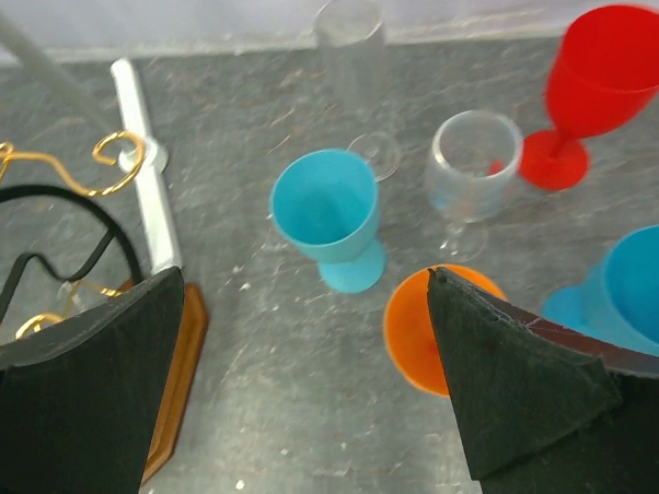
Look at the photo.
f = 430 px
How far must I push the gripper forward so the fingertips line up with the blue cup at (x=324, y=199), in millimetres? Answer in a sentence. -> Measured along the approach axis, the fingertips are short of the blue cup at (x=324, y=199) by 190 millimetres.
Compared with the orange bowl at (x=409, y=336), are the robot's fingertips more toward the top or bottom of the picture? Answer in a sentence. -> The robot's fingertips are closer to the top edge than the orange bowl at (x=409, y=336).
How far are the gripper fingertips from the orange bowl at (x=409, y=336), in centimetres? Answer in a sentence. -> From the fingertips, the distance to the orange bowl at (x=409, y=336) comes to 17.2 centimetres.
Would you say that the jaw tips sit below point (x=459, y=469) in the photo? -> No.
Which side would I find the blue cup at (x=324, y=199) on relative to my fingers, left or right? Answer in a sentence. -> Relative to the gripper, the blue cup at (x=324, y=199) is on the right.
